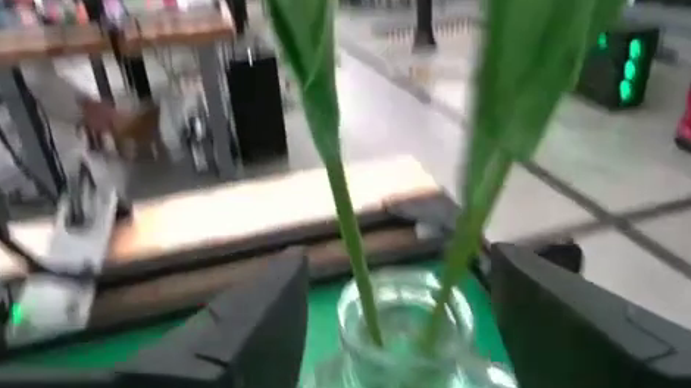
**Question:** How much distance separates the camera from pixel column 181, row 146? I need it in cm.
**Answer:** 223.8 centimeters

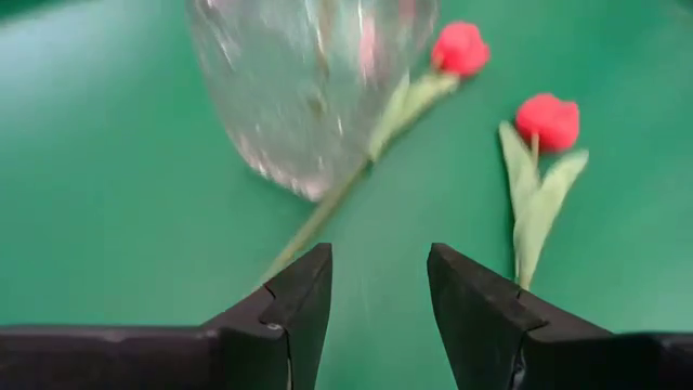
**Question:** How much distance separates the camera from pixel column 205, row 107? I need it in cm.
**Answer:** 19.3 centimeters

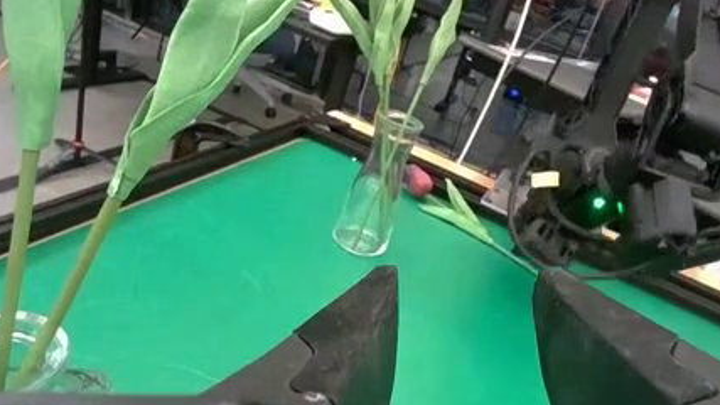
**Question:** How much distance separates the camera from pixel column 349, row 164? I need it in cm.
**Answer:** 76.3 centimeters

